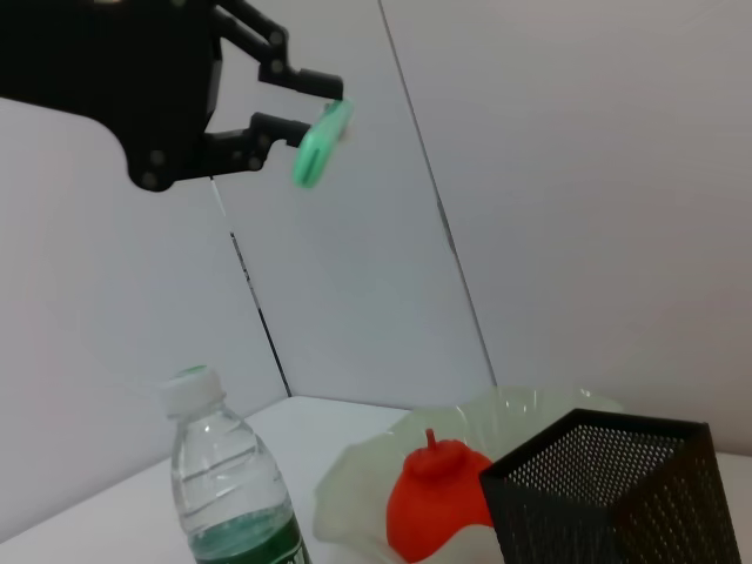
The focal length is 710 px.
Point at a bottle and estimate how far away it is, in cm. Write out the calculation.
Location: (233, 504)
Endpoints: (172, 490), (273, 458)
Apparent size = sqrt((273 - 172)^2 + (490 - 458)^2) = 106 px
True size ≈ 5.7 cm
Depth = focal length * true size / apparent size = 710 * 5.7 / 106 = 38.2 cm
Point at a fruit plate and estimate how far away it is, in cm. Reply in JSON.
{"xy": [497, 422], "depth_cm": 56.0}
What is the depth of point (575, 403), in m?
0.516
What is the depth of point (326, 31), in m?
0.648
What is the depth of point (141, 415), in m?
0.870
